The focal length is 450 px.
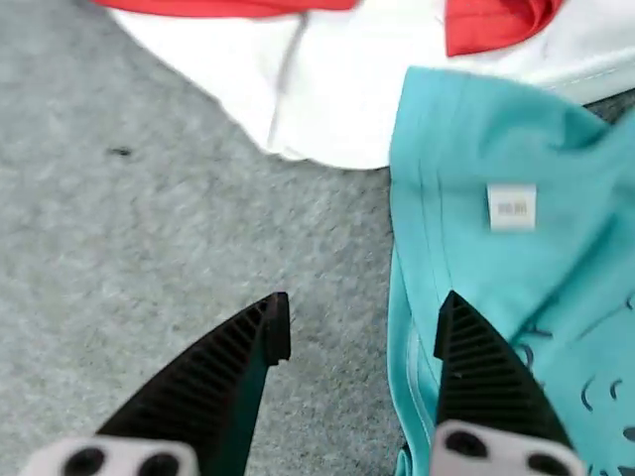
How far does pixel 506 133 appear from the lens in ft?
0.52

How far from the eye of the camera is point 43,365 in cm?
20.5

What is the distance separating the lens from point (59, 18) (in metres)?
0.14

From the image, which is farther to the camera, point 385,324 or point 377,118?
point 385,324

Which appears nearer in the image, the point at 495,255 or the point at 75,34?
the point at 75,34

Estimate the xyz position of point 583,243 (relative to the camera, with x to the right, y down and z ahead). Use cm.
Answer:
(10.7, 0.4, 17.5)

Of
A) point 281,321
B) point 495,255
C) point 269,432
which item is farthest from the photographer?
point 269,432

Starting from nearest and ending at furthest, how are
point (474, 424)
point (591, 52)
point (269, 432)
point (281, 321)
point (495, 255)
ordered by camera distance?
point (474, 424) < point (281, 321) < point (591, 52) < point (495, 255) < point (269, 432)

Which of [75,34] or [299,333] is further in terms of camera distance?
[299,333]

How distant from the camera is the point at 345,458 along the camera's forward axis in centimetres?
23.4

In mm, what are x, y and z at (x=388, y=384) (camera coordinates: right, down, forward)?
(39, 71, 212)

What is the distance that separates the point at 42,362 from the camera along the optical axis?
0.20 m

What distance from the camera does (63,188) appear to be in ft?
0.55

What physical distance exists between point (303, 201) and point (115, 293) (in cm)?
8.8

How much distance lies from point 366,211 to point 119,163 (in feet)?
0.31

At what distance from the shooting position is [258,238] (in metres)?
0.18

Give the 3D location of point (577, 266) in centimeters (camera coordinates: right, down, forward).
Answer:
(10.6, 1.3, 17.8)

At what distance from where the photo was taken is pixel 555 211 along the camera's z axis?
17.2cm

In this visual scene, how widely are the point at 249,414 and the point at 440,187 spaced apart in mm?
109

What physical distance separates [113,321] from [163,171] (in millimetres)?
74

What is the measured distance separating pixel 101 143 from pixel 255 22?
0.07 m

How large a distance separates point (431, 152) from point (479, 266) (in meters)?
0.05

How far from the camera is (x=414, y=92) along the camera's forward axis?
0.15 metres
